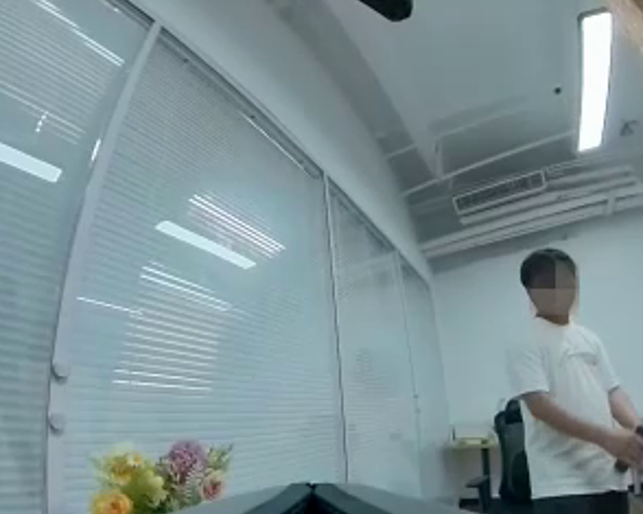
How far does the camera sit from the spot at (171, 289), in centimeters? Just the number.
77.9
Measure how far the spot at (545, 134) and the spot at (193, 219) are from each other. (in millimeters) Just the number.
3074
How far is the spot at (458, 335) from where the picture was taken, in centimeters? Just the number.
291.5
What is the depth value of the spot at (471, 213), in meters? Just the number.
2.882
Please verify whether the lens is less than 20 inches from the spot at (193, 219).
nope
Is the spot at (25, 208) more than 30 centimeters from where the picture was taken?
yep
